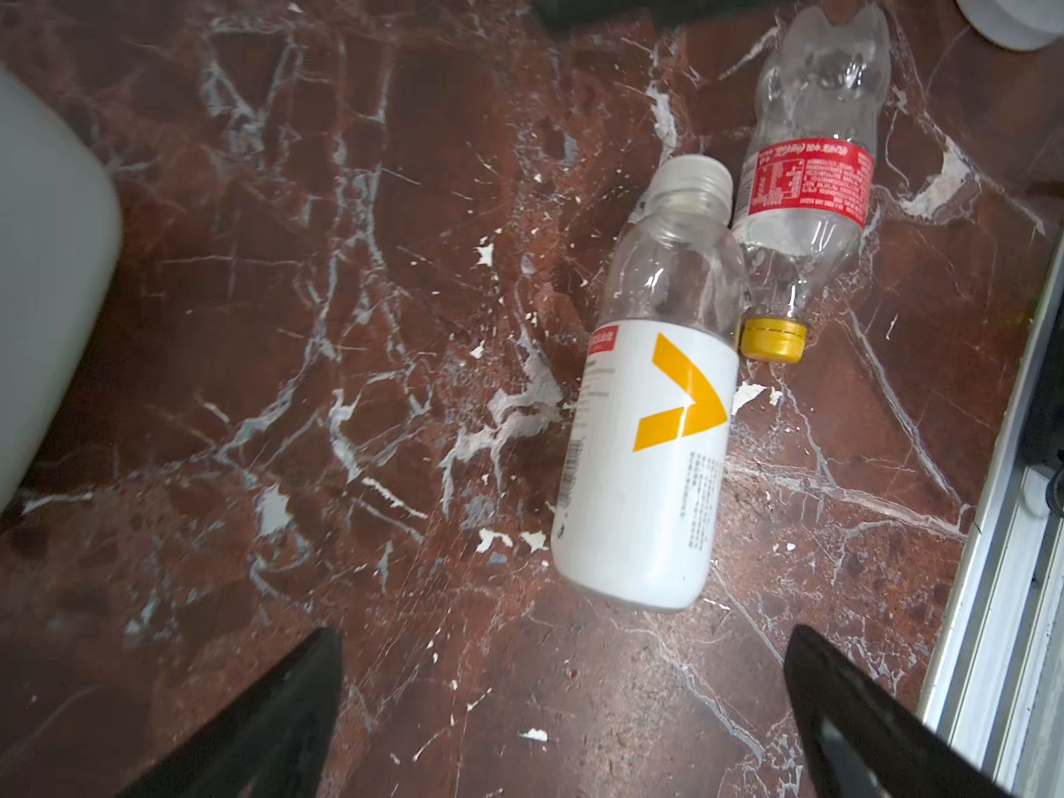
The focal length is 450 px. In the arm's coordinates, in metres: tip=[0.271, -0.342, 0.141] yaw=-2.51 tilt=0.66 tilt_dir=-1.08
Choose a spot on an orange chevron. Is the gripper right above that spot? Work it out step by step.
Orange chevron: at (705, 410)
Where the gripper would land: (531, 560)
Error right in the image ≈ 0.064 m
Error up in the image ≈ 0.060 m
Image right, in the arm's axes = (cos(yaw), sin(yaw)) = (cos(-2.51), sin(-2.51)) = (-0.807, -0.590)
Image up, in the arm's axes = (-sin(yaw), cos(yaw)) = (0.590, -0.807)
Move = error right · image right + error up · image up = 0.064 · (-0.807, -0.590) + 0.060 · (0.590, -0.807) = (-0.016, -0.086) m
Target = tip + move = (0.271, -0.342) + (-0.016, -0.086) = (0.255, -0.428) m
Distance to move = √((-0.016)² + (-0.086)²) = 0.087 m
Lined up (within 0.02 m)? 0.087 ≥ 0.02, so no
